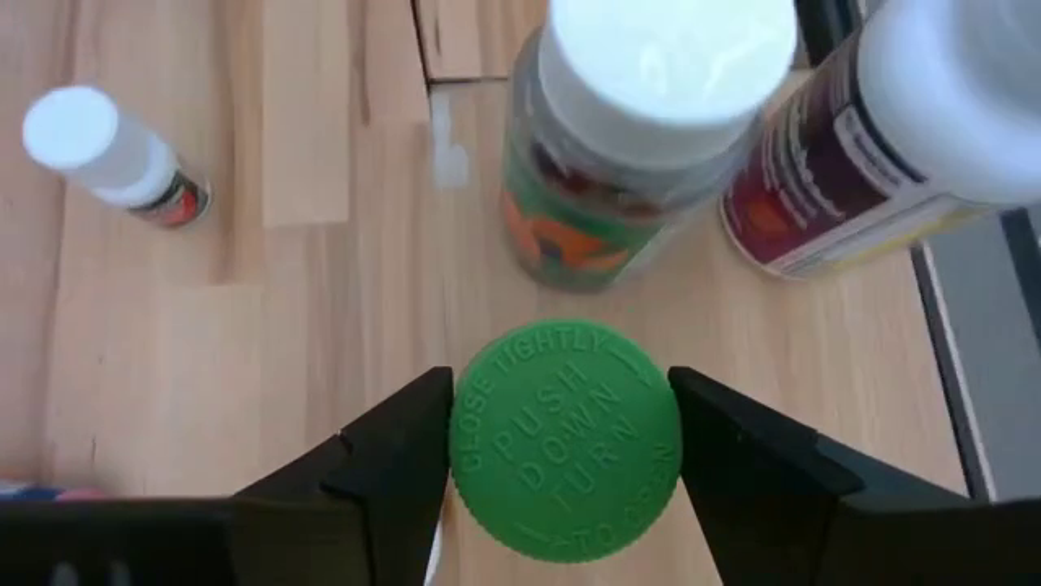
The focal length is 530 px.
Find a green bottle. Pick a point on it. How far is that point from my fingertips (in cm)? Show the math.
Where the fingertips would meet: at (568, 386), depth ≈ 10.9 cm
Green bottle: at (565, 441), depth ≈ 9.3 cm
Forward = object depth − fingertip depth = 9.3 − 10.9 = -1.6 cm
Right of the fingertips ≈ -0.2 cm
Down from the fingertips ≈ 0.7 cm
Straight-line distance = √(forward² + right² + down²) = √((-1.6)² + (-0.2)² + 0.7²) = 1.8 cm
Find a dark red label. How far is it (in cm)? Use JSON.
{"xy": [887, 140], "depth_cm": 12.7}
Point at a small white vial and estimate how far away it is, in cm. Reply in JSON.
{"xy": [116, 153], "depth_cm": 19.2}
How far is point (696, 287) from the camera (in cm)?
21.0
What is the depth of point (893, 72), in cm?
12.2
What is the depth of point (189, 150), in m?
0.258
